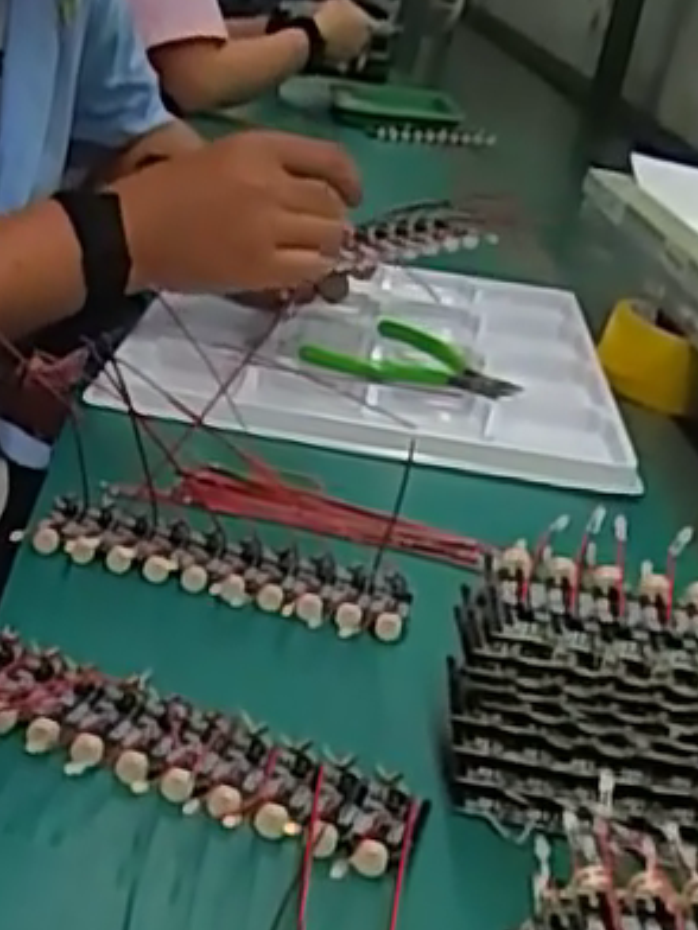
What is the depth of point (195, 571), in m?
0.558
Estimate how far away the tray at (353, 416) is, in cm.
85.5
